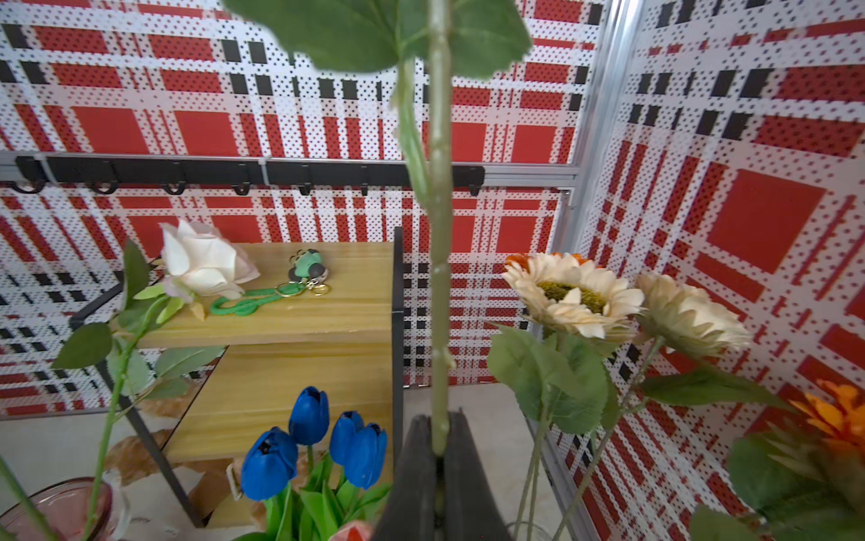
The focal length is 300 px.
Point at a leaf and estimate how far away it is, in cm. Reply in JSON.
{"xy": [85, 348], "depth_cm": 24.7}
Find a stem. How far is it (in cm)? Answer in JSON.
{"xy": [659, 339], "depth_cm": 26.4}
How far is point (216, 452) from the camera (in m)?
0.37
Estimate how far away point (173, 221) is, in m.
0.48
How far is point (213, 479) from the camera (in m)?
0.45
